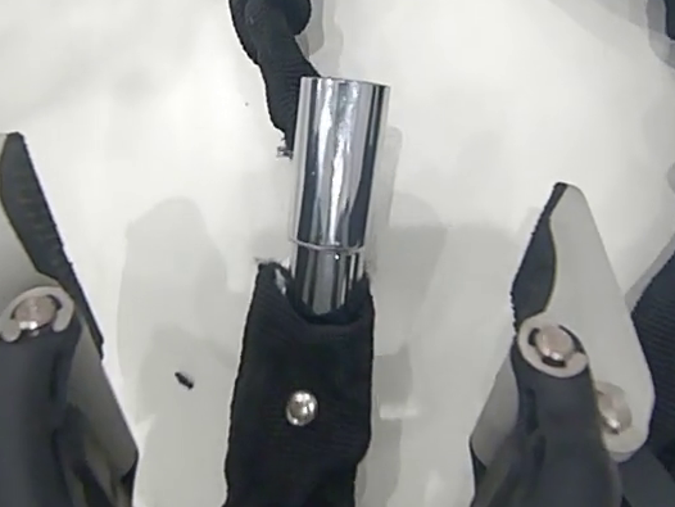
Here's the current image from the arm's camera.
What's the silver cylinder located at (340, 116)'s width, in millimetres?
15 mm

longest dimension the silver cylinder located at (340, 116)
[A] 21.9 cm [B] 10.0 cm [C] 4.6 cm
[C]

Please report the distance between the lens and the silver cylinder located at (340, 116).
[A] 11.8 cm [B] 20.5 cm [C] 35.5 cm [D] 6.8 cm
[A]

